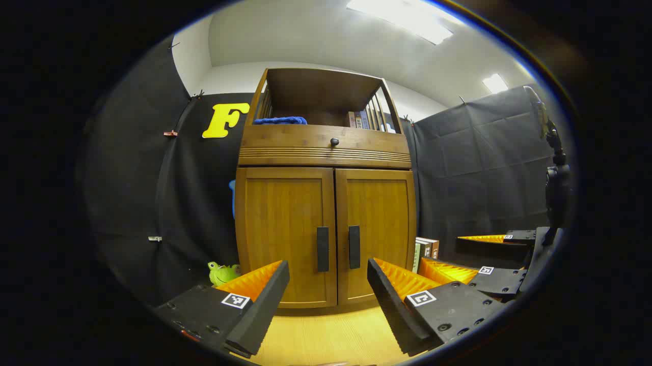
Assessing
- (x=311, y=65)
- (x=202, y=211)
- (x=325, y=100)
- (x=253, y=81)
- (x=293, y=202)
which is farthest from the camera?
(x=311, y=65)

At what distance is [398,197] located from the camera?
487 millimetres

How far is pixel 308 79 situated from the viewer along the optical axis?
651 mm

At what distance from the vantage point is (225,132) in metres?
0.81

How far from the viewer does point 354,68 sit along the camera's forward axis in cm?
158.5

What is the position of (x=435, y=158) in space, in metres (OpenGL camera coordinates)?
(0.902, 0.253, -1.096)

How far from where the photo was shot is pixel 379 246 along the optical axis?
1.475ft

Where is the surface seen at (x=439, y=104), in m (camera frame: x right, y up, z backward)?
(1.984, 1.603, -1.947)

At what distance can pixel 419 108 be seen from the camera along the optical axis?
1.70 metres

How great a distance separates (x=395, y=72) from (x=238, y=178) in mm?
2388

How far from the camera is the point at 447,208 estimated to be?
96.8 cm

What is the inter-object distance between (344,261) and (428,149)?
125.8cm

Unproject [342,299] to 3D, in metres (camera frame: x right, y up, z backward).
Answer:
(0.055, -0.414, -0.399)

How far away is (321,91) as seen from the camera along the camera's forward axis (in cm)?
75.2

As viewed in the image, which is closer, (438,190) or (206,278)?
(206,278)

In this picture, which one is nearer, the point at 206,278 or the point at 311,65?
the point at 206,278

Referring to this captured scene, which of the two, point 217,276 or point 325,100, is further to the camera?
point 325,100

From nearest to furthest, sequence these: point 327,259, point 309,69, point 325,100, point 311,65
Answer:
point 327,259 < point 309,69 < point 325,100 < point 311,65

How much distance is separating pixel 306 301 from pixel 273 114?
3.461 ft

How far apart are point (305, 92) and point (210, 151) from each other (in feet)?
2.19

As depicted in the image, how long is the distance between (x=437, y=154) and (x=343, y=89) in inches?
36.88

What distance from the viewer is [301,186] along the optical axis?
17.38 inches

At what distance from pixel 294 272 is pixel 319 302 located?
6.17 inches
